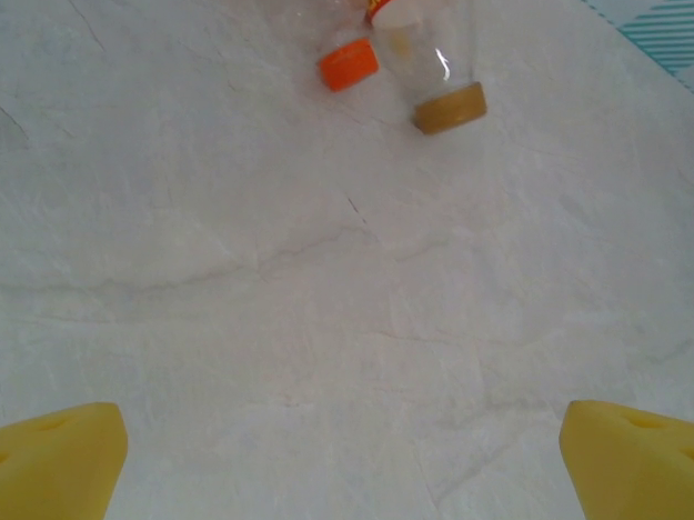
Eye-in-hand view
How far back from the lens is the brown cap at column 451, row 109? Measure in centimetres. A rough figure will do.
about 25 cm
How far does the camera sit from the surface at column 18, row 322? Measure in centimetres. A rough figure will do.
about 18 cm
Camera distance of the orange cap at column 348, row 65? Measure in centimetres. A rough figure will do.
about 23 cm
